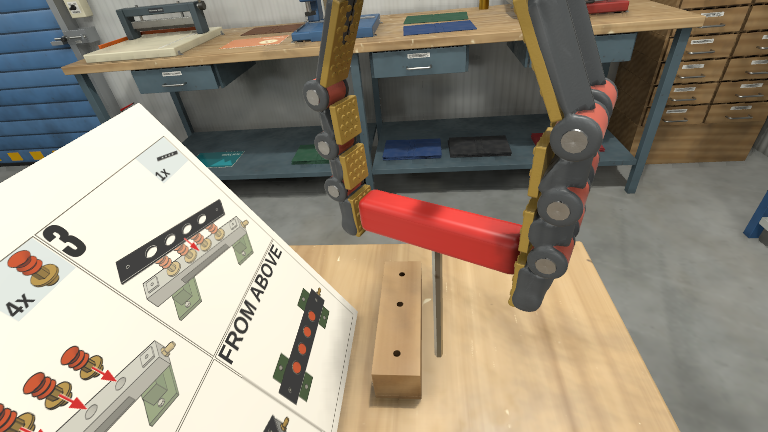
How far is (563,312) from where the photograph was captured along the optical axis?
42.8 centimetres

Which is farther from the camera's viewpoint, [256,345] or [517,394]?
[517,394]

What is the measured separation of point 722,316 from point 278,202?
2129mm

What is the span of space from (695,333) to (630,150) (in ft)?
4.077

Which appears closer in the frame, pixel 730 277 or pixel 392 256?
pixel 392 256

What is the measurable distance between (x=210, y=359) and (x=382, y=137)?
226.4 cm

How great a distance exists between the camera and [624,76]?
227.9 centimetres

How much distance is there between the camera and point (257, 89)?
263.3cm

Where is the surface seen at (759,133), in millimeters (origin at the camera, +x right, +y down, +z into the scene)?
(2239, -492, 2273)

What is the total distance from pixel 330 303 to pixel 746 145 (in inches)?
109.53

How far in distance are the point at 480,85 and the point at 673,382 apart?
6.261ft

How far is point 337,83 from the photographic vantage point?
0.185 meters

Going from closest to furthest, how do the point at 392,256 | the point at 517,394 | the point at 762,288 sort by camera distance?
1. the point at 517,394
2. the point at 392,256
3. the point at 762,288

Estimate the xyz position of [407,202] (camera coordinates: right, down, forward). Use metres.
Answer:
(0.012, -0.007, 0.201)

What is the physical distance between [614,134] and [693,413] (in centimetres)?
177.7

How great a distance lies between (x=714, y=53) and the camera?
74.26 inches

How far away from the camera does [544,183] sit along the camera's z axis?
0.131 m

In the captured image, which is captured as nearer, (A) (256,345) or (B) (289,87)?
(A) (256,345)

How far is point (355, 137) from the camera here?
20.5 cm

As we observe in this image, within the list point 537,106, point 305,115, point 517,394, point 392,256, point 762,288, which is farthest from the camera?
point 305,115

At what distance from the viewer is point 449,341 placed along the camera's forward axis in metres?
0.411

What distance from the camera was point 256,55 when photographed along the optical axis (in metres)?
1.759

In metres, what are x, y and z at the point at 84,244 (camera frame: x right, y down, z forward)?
(-0.184, 0.018, 0.234)
